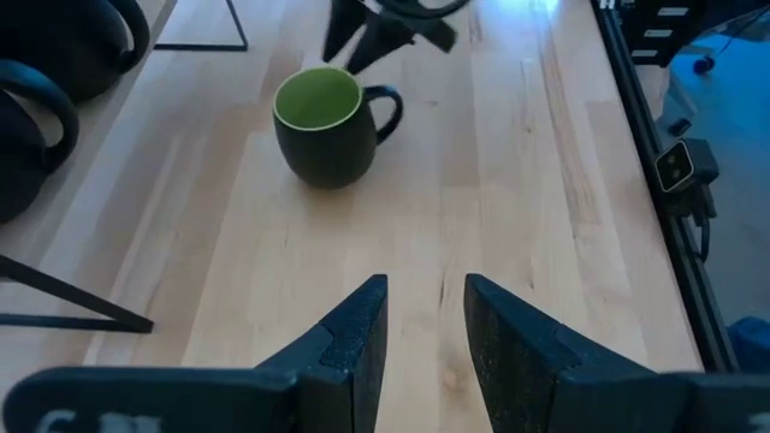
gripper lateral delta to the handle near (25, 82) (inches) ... left 8.3
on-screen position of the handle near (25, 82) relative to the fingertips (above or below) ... above
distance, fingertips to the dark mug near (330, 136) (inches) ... 10.5
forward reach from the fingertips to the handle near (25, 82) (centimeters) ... 13.0
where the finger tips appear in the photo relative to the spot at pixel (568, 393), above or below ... above
